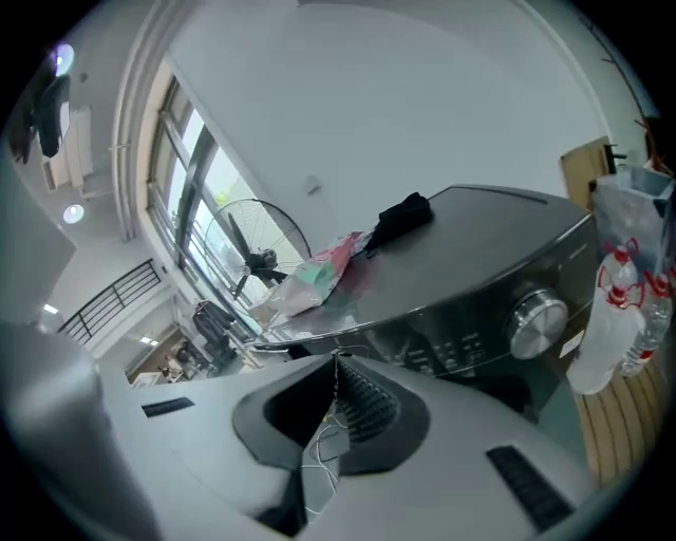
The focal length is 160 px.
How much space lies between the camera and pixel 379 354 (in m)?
0.16

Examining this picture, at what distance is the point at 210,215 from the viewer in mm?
1761

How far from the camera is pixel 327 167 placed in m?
0.78

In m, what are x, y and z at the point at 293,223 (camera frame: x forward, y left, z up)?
(0.747, 0.216, 0.247)

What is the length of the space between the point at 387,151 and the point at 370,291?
77.8 centimetres

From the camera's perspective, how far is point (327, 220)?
0.94 meters

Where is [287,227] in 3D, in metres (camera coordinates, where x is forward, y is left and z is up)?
(0.806, 0.261, 0.244)

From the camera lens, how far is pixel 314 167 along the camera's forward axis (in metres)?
0.80

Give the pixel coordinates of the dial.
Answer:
[539,316]

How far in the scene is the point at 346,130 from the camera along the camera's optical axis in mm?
644

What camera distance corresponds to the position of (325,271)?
0.30 metres

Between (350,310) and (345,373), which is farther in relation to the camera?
(350,310)

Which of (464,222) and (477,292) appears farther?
(464,222)

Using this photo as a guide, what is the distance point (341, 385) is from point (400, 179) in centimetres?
86.8

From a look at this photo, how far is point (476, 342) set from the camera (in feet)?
0.36

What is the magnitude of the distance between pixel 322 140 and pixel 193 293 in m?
4.00

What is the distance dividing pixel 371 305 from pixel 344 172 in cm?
81.9

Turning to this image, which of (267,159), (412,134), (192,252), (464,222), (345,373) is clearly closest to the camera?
(345,373)
